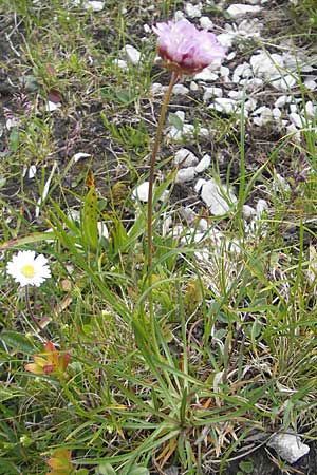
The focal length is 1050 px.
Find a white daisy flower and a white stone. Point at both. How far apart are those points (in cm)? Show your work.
White daisy flower: at (29, 268), depth ≈ 45.4 cm
White stone: at (288, 447), depth ≈ 44.8 cm
Offset across the image ≈ 13.6 cm
Depth offset = 45.4 - 44.8 = 0.6 cm
Distance = sqrt(offset across the image^2 + depth offset^2) = sqrt(13.6^2 + 0.6^2) = 13.6 cm
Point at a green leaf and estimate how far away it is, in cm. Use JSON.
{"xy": [90, 214], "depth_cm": 50.1}
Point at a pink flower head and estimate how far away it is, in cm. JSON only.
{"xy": [186, 46], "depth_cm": 37.9}
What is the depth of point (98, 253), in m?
0.504
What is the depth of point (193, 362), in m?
0.476
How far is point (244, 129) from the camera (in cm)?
56.7
